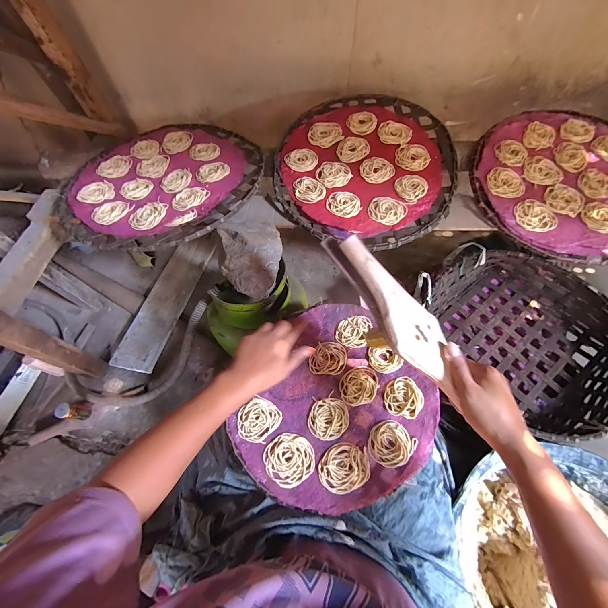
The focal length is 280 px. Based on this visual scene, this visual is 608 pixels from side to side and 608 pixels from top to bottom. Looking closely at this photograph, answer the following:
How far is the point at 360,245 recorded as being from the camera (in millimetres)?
343

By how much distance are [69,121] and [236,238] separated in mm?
566

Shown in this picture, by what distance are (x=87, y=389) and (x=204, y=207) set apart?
2.035ft

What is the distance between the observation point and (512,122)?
0.640 meters

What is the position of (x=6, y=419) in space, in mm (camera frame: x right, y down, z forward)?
(-804, 313, 762)

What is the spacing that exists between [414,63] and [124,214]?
0.792 m

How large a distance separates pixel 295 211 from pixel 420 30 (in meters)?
0.546

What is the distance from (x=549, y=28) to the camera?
0.641 meters

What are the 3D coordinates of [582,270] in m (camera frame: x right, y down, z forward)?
(0.887, -0.105, 0.897)

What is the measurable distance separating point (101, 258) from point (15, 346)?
0.593m

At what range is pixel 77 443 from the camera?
747 mm

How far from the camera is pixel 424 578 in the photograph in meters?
0.390

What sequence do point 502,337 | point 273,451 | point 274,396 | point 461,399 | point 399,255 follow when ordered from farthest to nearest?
1. point 399,255
2. point 502,337
3. point 274,396
4. point 273,451
5. point 461,399

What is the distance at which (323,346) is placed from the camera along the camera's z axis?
535mm

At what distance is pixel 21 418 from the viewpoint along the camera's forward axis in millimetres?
787

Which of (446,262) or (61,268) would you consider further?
(61,268)

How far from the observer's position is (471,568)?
0.512 m

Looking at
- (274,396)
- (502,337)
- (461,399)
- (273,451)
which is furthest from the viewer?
(502,337)

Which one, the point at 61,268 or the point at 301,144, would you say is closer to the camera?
the point at 301,144

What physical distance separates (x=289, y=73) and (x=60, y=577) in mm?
1023

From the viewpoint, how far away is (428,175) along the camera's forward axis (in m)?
0.607

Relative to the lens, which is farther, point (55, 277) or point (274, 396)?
point (55, 277)

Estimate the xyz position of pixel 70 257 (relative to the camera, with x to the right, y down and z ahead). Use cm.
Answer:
(-89.8, -17.7, 108.6)
